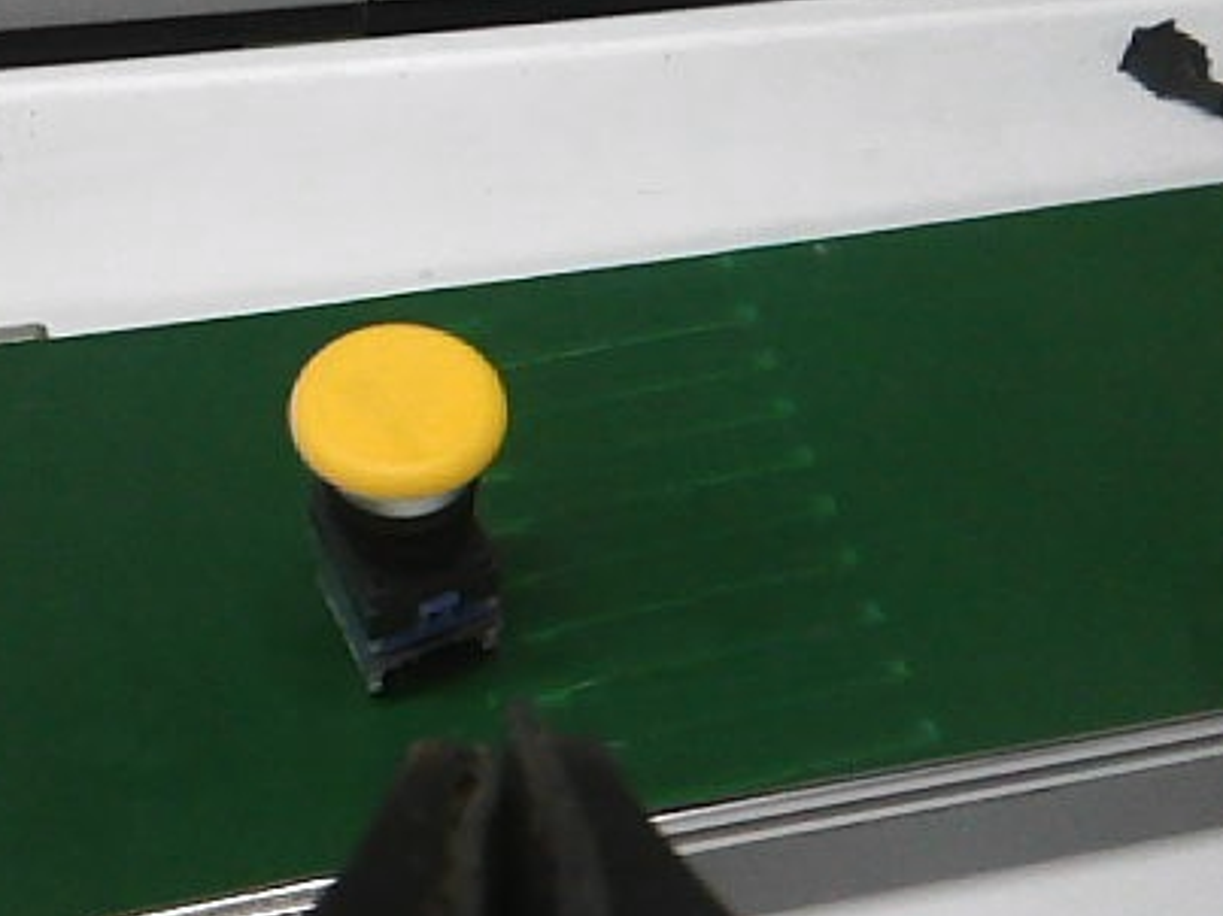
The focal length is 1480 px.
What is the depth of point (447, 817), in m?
0.102
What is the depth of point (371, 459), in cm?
24.7
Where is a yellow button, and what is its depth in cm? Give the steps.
Position in the image: (396, 417)
Opposite edges: (328, 484), (470, 343)
Apparent size = √((470 − 328)² + (484 − 343)²) = 200 px
Actual size ≈ 3.6 cm
Distance from the camera = focal length × actual size ÷ apparent size = 1480 × 3.6 ÷ 200 = 26.6 cm
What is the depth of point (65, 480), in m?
0.339
